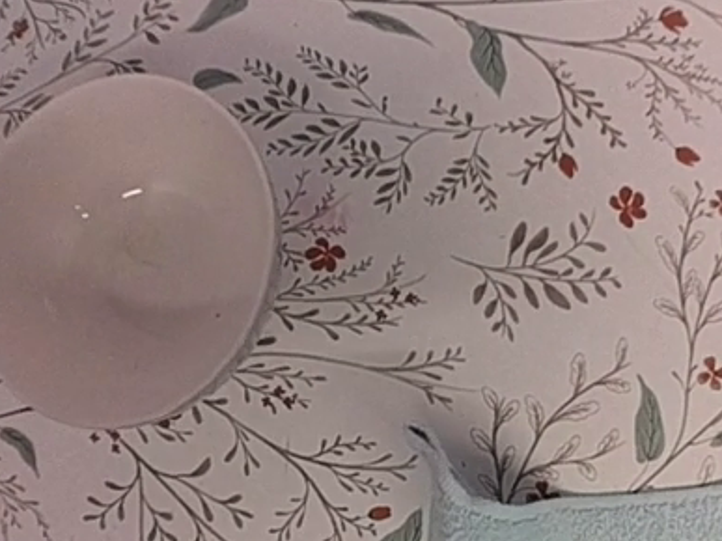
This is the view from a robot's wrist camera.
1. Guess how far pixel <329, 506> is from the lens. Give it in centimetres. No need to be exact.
23
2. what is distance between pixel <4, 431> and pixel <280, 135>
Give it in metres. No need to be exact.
0.18
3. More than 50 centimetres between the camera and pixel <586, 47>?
No
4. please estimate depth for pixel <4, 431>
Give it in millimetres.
248
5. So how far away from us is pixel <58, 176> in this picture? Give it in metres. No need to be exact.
0.22
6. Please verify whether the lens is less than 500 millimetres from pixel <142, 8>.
Yes
